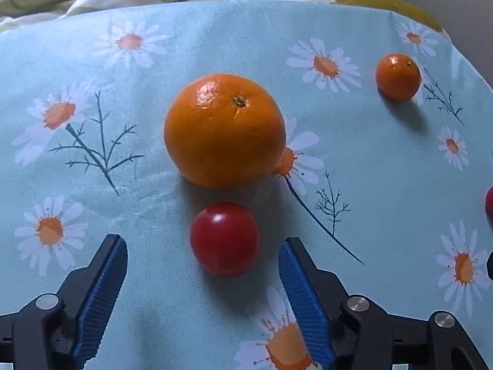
Depth relative to the camera, the small mandarin vs the red tomato at 223,239: closer or farther? Answer in JSON.
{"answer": "farther"}
left or right: which way does the small mandarin go to reach the red tomato at 223,239? Answer in JSON.
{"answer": "left"}
in the photo, does the red tomato at 223,239 have to go down or up to get to the small mandarin? Answer in JSON.
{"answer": "up"}
Is the red tomato at 223,239 narrower than 14 mm or not? Answer in JSON.
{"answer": false}
